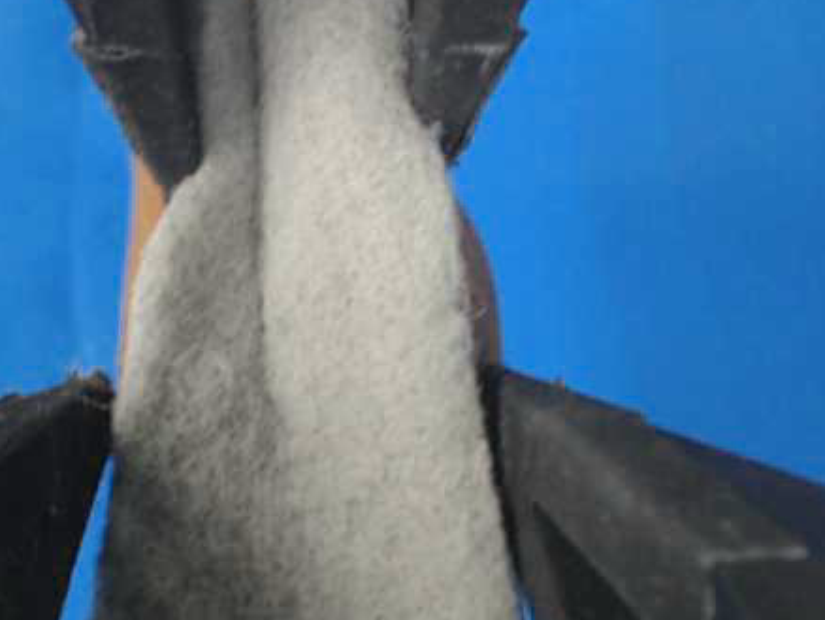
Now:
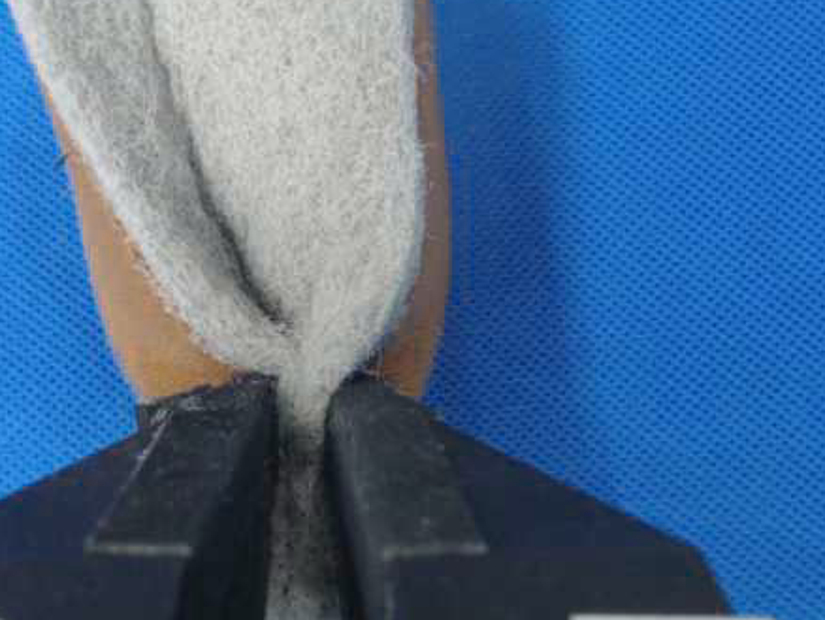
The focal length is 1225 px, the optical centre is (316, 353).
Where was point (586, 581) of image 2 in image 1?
on the gripper
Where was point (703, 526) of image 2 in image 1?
out of view
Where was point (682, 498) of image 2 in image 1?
out of view
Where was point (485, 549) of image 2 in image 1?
on the gripper
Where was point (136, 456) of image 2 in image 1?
on the gripper
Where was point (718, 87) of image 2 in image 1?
out of view
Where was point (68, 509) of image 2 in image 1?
on the gripper
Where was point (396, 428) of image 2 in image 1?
on the gripper
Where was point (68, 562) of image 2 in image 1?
on the gripper
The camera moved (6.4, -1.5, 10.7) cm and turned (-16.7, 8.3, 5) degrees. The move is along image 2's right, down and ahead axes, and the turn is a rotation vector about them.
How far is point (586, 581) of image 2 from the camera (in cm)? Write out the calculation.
Same point in image 1: it moves with the camera, so can't triangulate
Depth by eye ≈ 8.0 cm
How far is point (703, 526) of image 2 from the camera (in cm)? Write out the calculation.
Same point in image 1: out of view, so can't triangulate
Depth by eye ≈ 18.8 cm
